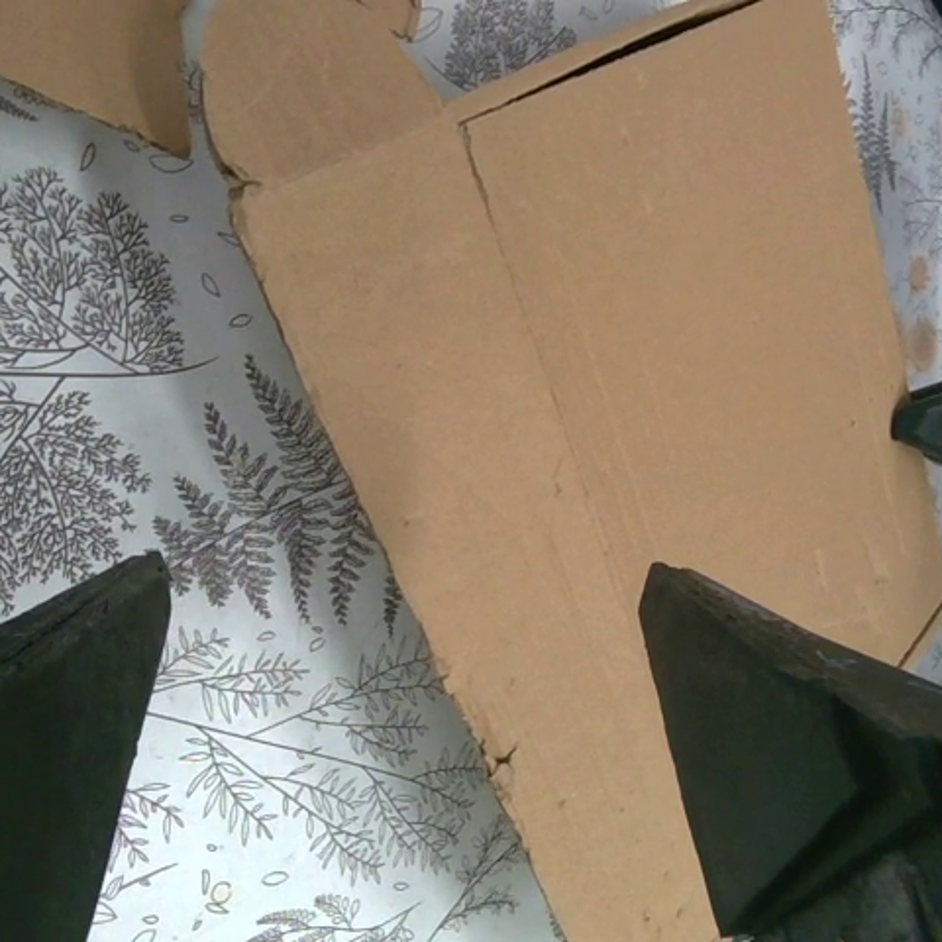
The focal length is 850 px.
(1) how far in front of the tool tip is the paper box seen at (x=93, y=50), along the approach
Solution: 10.0 centimetres
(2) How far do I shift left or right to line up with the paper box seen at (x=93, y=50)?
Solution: 6.6 centimetres left
